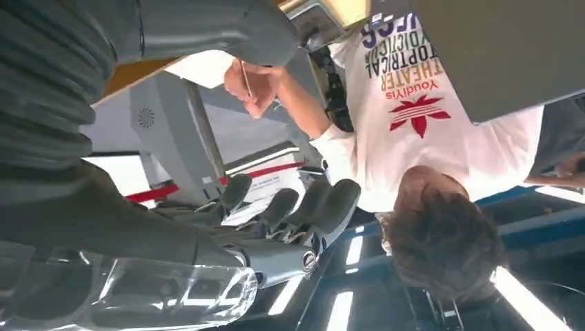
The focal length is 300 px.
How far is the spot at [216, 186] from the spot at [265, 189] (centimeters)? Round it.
629cm
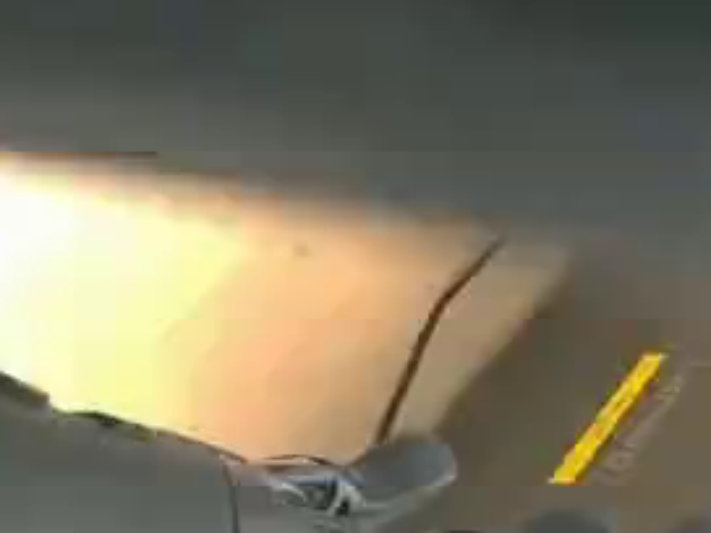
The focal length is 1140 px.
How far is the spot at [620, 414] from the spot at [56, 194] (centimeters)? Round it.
22cm
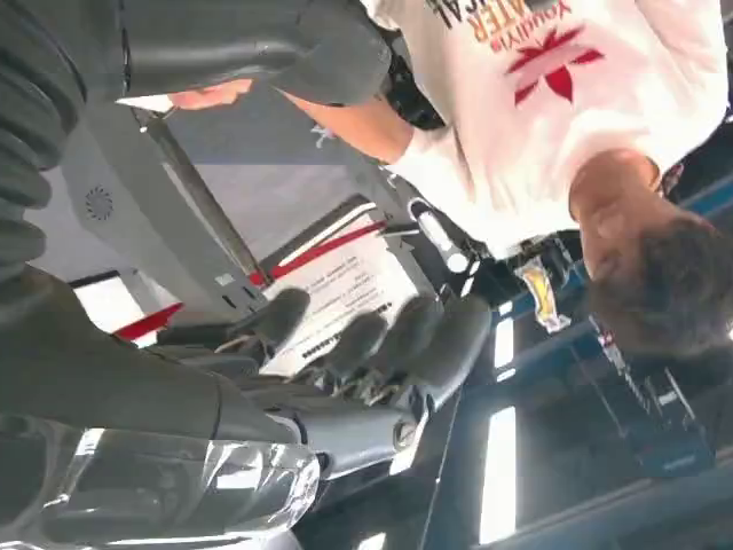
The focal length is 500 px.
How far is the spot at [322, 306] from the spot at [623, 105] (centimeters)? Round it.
727cm
